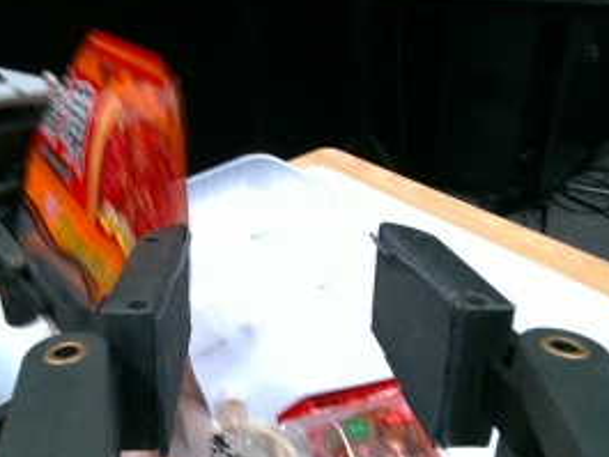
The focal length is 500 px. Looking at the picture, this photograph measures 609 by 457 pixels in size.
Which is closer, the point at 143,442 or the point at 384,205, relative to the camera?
the point at 143,442

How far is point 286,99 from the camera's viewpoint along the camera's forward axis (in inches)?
61.82

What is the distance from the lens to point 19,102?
0.219m

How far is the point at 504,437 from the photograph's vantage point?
0.244 ft

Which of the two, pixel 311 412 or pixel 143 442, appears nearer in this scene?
pixel 143 442

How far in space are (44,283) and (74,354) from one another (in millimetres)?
167

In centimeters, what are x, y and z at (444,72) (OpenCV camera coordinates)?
(44.6, -50.5, 167.7)

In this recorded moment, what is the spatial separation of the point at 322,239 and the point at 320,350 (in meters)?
0.157

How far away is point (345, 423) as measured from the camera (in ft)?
1.079

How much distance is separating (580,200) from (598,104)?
1.090 feet

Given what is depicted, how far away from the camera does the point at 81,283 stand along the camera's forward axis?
0.639 feet

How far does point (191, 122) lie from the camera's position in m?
1.376

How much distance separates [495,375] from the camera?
2.96 inches

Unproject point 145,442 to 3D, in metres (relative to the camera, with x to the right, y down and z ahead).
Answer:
(-0.024, 0.033, 0.074)

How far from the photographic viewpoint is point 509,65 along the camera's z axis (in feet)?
5.157

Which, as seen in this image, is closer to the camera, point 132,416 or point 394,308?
point 132,416

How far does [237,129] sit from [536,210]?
1.060 m
